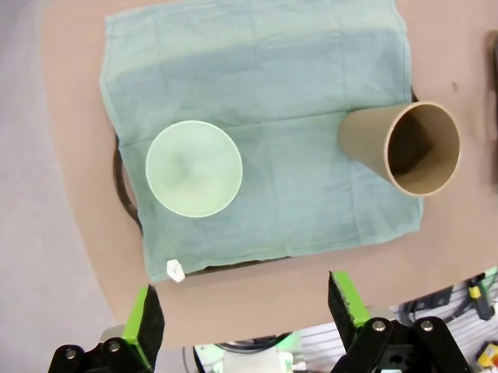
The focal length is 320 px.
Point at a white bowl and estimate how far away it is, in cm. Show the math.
Position in the image: (194, 169)
Edge pixels: (146, 169), (242, 169)
Size in the image = 242 - 146 = 96 px
Actual size ≈ 12.0 cm
Depth = focal length · actual size / size in the image = 320 · 12.0 / 96 = 40.0 cm
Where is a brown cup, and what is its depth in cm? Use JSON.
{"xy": [408, 143], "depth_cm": 36.0}
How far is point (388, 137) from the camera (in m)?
0.254
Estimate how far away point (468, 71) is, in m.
0.415
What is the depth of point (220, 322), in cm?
47.1
